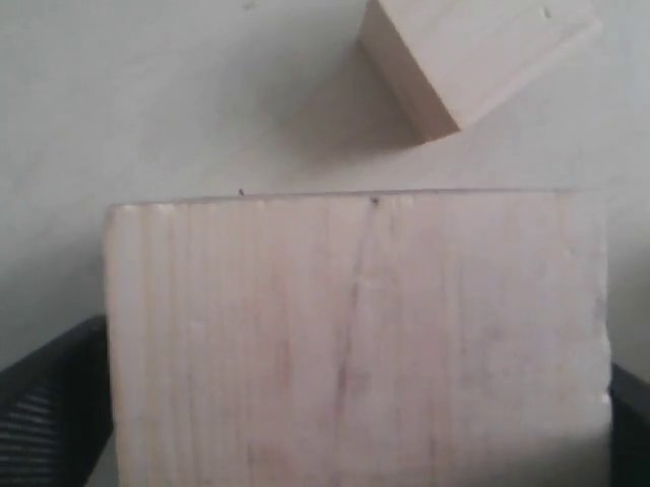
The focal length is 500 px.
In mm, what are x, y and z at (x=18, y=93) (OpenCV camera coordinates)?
(-94, -39, 156)

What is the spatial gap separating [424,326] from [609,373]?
3.1 centimetres

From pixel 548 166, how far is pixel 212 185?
0.11 metres

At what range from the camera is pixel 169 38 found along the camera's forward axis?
0.15 metres

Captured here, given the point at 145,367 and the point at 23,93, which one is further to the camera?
the point at 23,93

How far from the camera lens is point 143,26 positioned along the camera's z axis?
0.15 m

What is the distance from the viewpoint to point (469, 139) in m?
0.16

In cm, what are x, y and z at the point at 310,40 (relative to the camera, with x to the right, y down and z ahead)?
(-0.4, -5.6, 15.6)

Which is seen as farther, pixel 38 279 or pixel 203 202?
pixel 38 279

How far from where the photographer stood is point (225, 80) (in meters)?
0.16

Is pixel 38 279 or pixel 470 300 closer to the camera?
pixel 470 300

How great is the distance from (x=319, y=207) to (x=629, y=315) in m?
0.13

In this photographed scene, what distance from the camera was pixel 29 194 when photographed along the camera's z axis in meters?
0.16

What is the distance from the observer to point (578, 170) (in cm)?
15.9

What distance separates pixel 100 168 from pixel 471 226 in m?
0.12

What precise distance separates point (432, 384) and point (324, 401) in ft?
0.06

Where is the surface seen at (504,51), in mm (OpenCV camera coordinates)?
(42, -39, 117)

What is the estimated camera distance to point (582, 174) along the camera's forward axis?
0.520 feet

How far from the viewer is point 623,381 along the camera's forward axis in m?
0.09

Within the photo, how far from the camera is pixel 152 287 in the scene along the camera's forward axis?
0.08 metres

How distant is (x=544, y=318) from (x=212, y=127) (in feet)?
0.37
